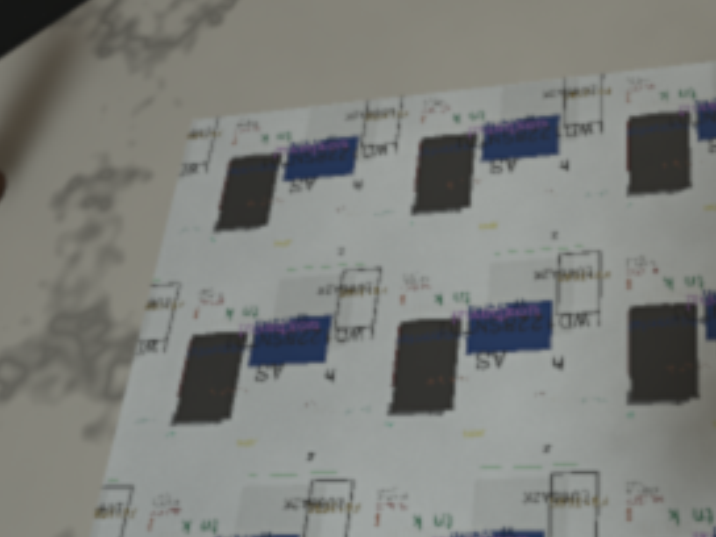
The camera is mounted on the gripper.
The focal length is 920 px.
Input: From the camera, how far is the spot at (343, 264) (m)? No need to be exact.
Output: Roughly 0.25 m
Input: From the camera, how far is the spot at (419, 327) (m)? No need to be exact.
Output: Roughly 0.24 m
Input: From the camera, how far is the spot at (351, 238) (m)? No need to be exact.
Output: Roughly 0.26 m
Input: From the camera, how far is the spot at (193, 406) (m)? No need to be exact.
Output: Roughly 0.25 m
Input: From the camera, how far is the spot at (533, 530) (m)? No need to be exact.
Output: Roughly 0.20 m
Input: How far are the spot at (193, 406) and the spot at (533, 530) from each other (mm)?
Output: Roughly 98 mm
